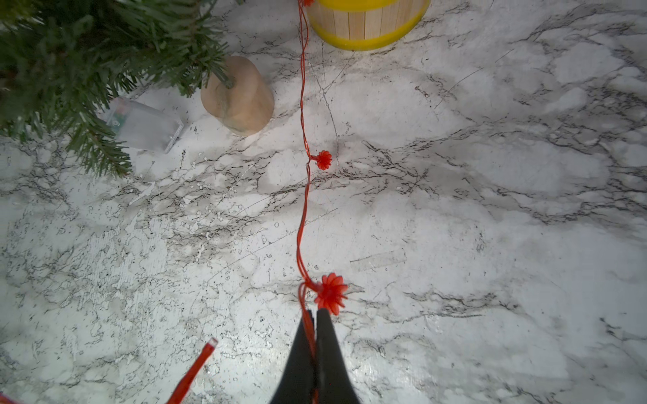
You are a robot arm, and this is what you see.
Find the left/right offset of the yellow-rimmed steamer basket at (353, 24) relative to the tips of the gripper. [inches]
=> Right: 1.6 inches.
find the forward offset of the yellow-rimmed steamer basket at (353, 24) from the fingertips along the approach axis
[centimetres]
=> 24.5 centimetres.
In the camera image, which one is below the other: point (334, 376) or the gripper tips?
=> Point (334, 376).
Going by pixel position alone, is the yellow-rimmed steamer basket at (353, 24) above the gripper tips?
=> Yes.
